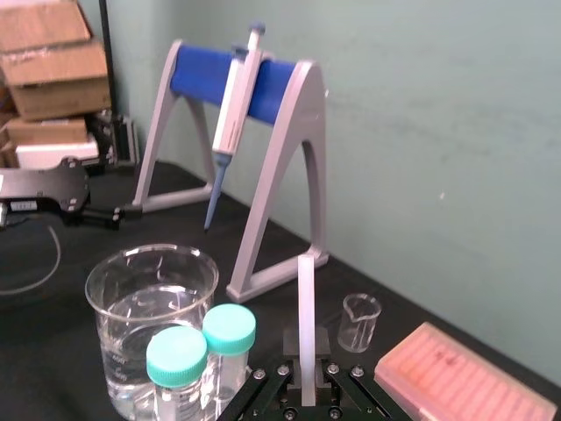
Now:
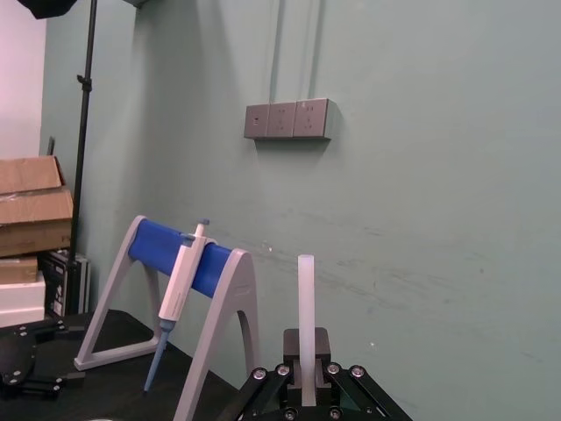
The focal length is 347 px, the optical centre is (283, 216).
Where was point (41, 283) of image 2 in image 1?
[93, 144]
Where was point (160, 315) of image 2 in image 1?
[214, 147]
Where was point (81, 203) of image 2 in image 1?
[114, 59]
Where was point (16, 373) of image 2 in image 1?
[72, 201]
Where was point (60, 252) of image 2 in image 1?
[104, 113]
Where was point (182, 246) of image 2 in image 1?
[234, 62]
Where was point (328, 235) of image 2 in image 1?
[400, 69]
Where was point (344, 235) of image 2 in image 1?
[422, 68]
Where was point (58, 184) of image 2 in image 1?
[86, 36]
